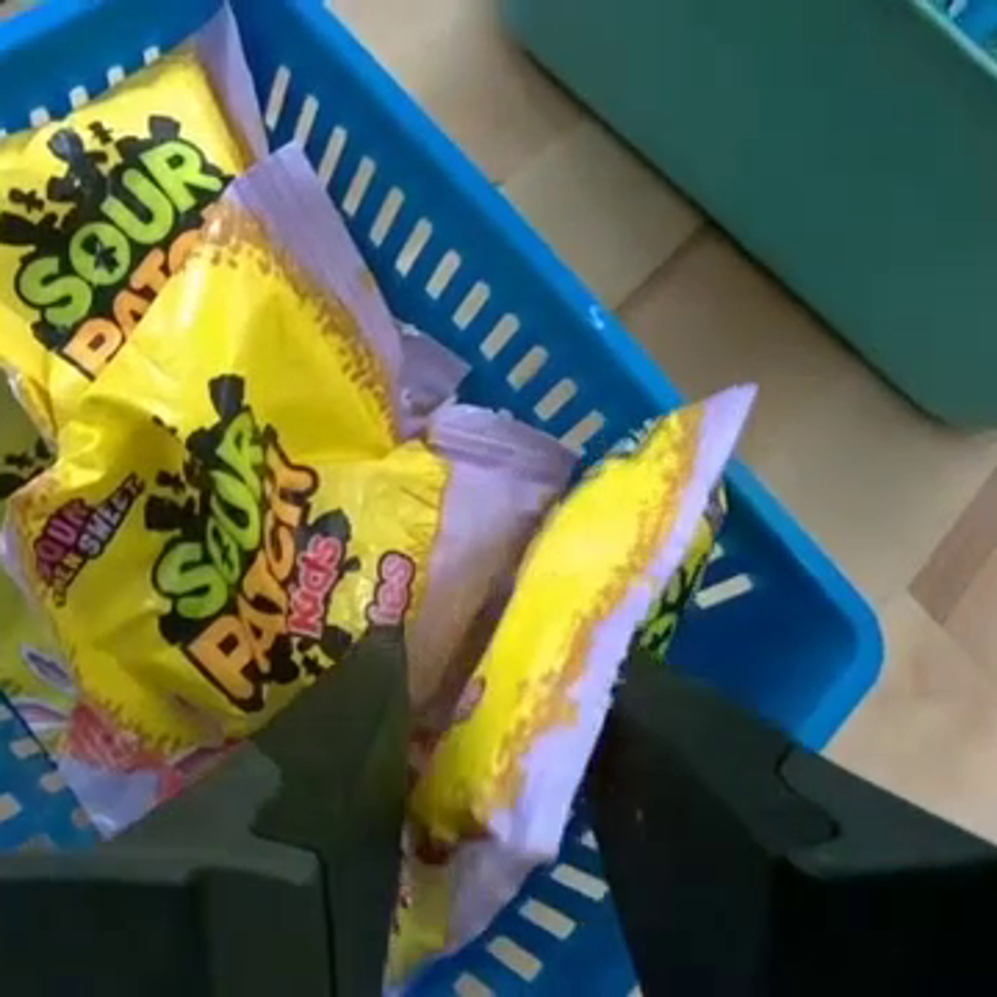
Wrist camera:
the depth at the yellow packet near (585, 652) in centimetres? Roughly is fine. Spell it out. nine centimetres
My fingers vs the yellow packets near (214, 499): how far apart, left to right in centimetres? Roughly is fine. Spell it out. three centimetres left
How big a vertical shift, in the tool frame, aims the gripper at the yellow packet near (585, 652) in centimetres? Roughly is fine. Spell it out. one centimetre up
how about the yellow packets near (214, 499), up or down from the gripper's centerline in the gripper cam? up
